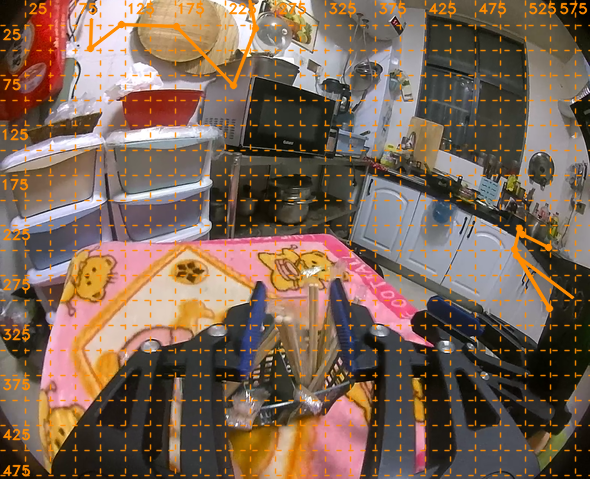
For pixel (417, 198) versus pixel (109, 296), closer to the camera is pixel (109, 296).
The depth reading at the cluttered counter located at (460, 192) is 1.29 metres.
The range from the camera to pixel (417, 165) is 1.70 metres.
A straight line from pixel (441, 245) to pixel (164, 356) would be 1.71 metres long.
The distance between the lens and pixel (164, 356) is 0.07 metres.
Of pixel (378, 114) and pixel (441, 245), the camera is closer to pixel (441, 245).
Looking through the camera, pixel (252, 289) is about 0.47 metres away.
